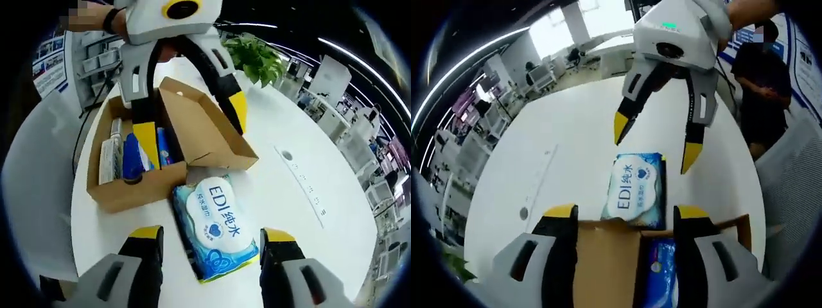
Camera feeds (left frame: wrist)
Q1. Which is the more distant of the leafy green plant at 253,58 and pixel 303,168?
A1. The leafy green plant at 253,58

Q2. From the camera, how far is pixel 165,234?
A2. 19.4 cm

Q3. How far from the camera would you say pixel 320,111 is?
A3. 270.0 cm

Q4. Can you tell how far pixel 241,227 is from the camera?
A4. 16.1 cm

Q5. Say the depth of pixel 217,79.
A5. 11.5 cm

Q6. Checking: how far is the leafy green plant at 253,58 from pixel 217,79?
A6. 52.8 cm

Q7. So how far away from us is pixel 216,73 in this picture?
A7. 11.2 cm

